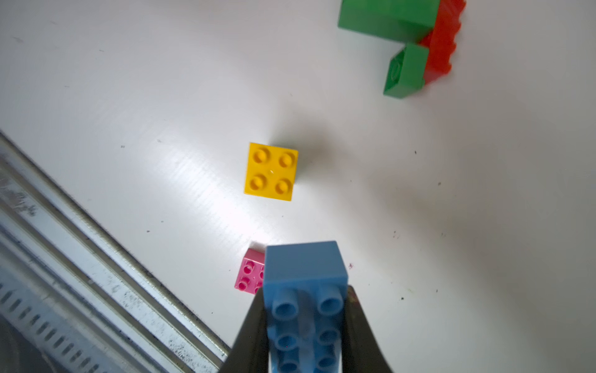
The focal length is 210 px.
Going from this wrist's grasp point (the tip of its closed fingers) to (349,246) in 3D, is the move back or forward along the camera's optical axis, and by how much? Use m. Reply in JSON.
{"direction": "forward", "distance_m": 0.133}

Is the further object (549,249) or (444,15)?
(549,249)

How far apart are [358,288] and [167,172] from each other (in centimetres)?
23.1

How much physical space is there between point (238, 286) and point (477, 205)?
0.271m

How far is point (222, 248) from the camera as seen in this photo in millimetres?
219

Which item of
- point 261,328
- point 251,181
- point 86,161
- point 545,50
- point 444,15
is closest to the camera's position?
point 261,328

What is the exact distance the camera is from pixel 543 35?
0.220 metres

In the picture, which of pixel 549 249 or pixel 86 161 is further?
pixel 549 249

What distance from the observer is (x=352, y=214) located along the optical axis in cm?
22.5

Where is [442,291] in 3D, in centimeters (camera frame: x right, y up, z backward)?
(16.5, -11.8, -24.3)

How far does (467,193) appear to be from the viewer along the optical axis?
9.15 inches

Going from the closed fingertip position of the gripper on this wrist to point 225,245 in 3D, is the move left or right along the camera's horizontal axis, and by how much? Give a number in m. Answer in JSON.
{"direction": "left", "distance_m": 0.080}

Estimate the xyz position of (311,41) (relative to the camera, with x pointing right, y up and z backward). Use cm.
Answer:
(1.0, 12.8, -20.3)

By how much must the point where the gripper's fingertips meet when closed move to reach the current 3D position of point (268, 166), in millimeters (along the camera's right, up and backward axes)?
(-23, 61, -45)

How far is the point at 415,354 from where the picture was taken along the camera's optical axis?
9.84 inches

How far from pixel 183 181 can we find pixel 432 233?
10.67 inches

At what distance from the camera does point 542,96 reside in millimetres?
227

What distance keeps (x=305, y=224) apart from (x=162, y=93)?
0.600 feet

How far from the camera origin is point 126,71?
193mm

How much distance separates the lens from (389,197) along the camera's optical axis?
226 mm

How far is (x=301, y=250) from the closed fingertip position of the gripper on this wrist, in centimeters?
2.2

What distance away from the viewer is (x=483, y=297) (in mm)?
248

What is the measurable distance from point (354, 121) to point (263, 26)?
0.122m

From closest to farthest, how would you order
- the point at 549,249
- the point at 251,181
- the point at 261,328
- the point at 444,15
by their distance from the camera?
the point at 261,328, the point at 251,181, the point at 444,15, the point at 549,249

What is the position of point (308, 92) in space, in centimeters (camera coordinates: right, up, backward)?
(0.7, 8.4, -20.7)

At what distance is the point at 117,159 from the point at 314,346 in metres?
0.232
